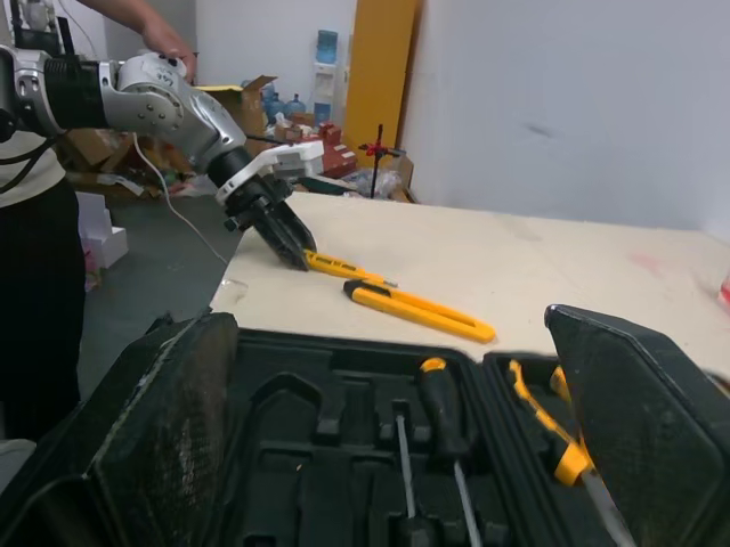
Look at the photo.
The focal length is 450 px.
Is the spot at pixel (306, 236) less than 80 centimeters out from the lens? yes
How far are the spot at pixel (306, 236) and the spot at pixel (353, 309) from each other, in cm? 11.6 centimeters
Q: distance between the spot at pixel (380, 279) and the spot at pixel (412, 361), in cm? 15.8 centimeters
